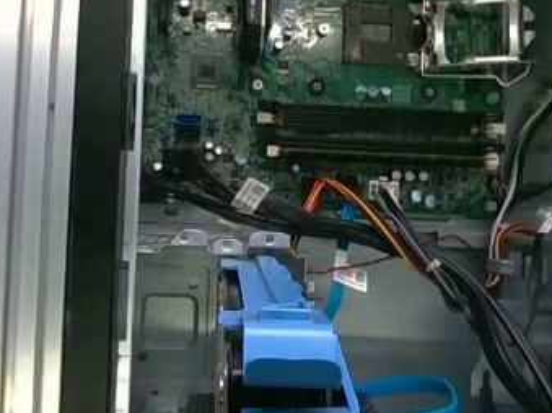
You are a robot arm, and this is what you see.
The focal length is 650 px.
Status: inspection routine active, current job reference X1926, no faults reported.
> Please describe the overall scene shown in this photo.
The photo shows the inside of an open desktop computer case. A green circuit board with memory slots occupies the upper part, while bundles of cables run across the middle. A blue plastic bracket stands in the lower part, and a pale metal edge runs down the left side.
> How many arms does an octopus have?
An octopus has eight arms.
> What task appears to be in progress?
Disassembling or servicing a computer.
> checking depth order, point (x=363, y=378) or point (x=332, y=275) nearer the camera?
Point (x=332, y=275)
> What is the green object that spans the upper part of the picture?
It is a computer motherboard.
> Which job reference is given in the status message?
The job reference given is X1926.
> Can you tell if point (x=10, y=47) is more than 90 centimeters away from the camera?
No
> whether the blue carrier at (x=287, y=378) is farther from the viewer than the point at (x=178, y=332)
No
